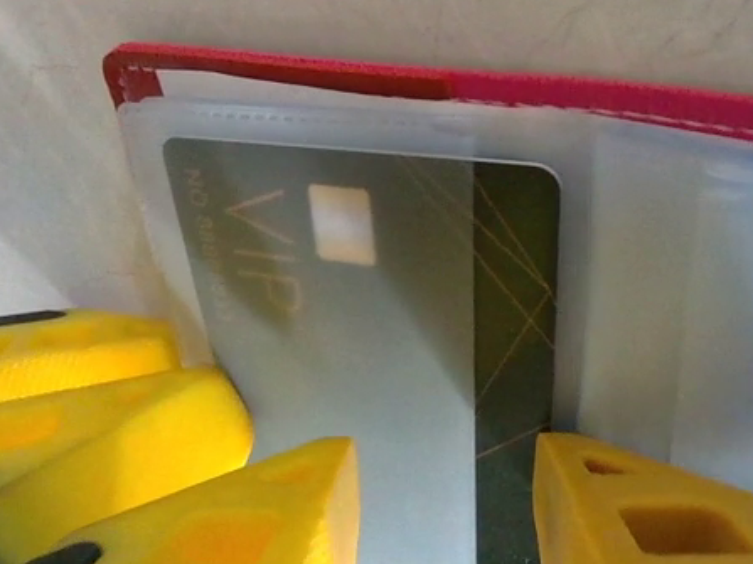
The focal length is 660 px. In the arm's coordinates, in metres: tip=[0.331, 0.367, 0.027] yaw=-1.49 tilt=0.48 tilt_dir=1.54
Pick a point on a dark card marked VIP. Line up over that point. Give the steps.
Dark card marked VIP: pixel (408, 271)
Where the gripper would land: (457, 453)
Offset right in the picture ≈ -0.006 m
Offset up in the picture ≈ 0.030 m
Picture right, in the arm's axes = (cos(yaw), sin(yaw)) = (cos(-1.49), sin(-1.49)) = (0.081, -0.997)
Picture up, in the arm's axes = (-sin(yaw), cos(yaw)) = (0.997, 0.081)
Move = offset right × picture right + offset up × picture up = -0.006 × (0.081, -0.997) + 0.030 × (0.997, 0.081) = (0.029, 0.008) m
Target = tip + move = (0.331, 0.367) + (0.029, 0.008) = (0.360, 0.375) m
Length of the move = √(0.029² + 0.008²) = 0.030 m
Lined up already (within 0.02 m)? 0.030 ≥ 0.02, so no
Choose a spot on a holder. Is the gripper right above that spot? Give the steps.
Holder: pixel (576, 90)
Where the gripper would land: (457, 453)
Offset right in the picture ≈ 0.014 m
Offset up in the picture ≈ 0.054 m
Picture right, in the arm's axes = (cos(yaw), sin(yaw)) = (cos(-1.49), sin(-1.49)) = (0.081, -0.997)
Picture up, in the arm's axes = (-sin(yaw), cos(yaw)) = (0.997, 0.081)
Move = offset right × picture right + offset up × picture up = 0.014 × (0.081, -0.997) + 0.054 × (0.997, 0.081) = (0.055, -0.010) m
Target = tip + move = (0.331, 0.367) + (0.055, -0.010) = (0.386, 0.357) m
Length of the move = √(0.055² + (-0.010)²) = 0.056 m
Lined up (within 0.02 m)? 0.056 ≥ 0.02, so no
